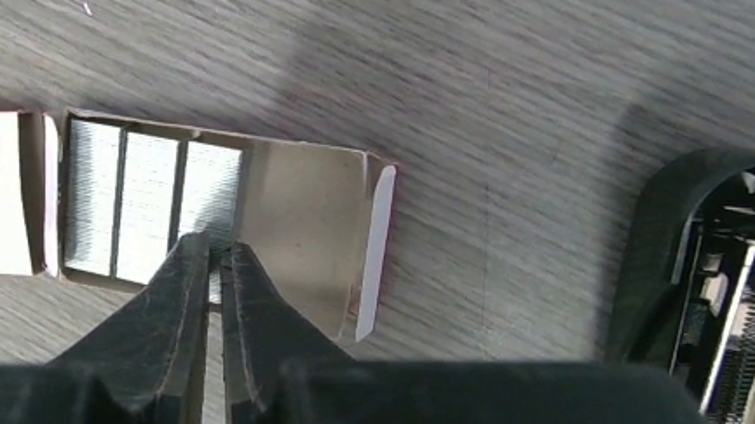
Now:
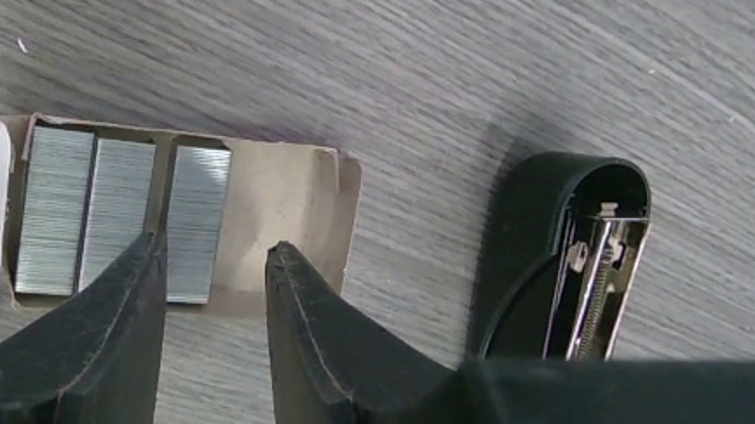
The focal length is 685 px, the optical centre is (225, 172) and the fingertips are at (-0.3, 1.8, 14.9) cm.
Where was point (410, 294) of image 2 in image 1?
[510, 312]
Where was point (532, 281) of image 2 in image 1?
[660, 318]
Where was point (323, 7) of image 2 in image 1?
out of view
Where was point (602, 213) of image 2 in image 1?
out of view
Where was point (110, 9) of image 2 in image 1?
out of view
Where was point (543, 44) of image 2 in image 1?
out of view
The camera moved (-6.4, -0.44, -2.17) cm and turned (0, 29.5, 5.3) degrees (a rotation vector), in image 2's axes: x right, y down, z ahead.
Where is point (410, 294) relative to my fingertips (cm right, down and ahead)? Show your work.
Match in image 1: (510, 312)
Lens distortion: small
Without the rotation = (510, 312) rotated by (0, -29.5, -5.3) degrees = (153, 293)
Parallax in x = 153 − 410 = -257 px
Pixels from centre = 153 − 225 = -72 px
Depth = (focal length × move right − pixels from centre × move ahead) ÷ parallax = (685 × (-6.4) − (-72) × (-2.17)) ÷ (-257) = (-4384 − 156.24) ÷ (-257) = -4540.24 ÷ (-257) = 17.7 cm
Right of the camera = (x − centre x) × depth ÷ focal length = (410 − 225) × 17.7 ÷ 685 = 4.8 cm
Down from the camera = (y − centre y) × depth ÷ focal length = (294 − 172) × 17.7 ÷ 685 = 3.2 cm
Offset = (right, down, depth) − fingertips = (4.8, 3.2, 17.7) − (-0.3, 1.8, 14.9) = (5.1, 1.4, 2.8) cm
Between the fingers? no
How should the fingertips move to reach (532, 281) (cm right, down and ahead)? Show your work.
Match in image 1: (660, 318)
Lens distortion: small
Without the rotation = (660, 318) rotated by (0, -29.5, -5.3) degrees = (270, 275)
Parallax in x = 270 − 532 = -262 px
Pixels from centre = 270 − 225 = 45 px
Depth = (focal length × move right − pixels from centre × move ahead) ÷ parallax = (685 × (-6.4) − 45 × (-2.17)) ÷ (-262) = (-4384 − (-97.65)) ÷ (-262) = -4286.35 ÷ (-262) = 16.4 cm
Right of the camera = (x − centre x) × depth ÷ focal length = (532 − 225) × 16.4 ÷ 685 = 7.4 cm
Down from the camera = (y − centre y) × depth ÷ focal length = (281 − 172) × 16.4 ÷ 685 = 2.6 cm
Offset = (right, down, depth) − fingertips = (7.4, 2.6, 16.4) − (-0.3, 1.8, 14.9) = (7.7, 0.8, 1.5) cm
Between the fingers? no
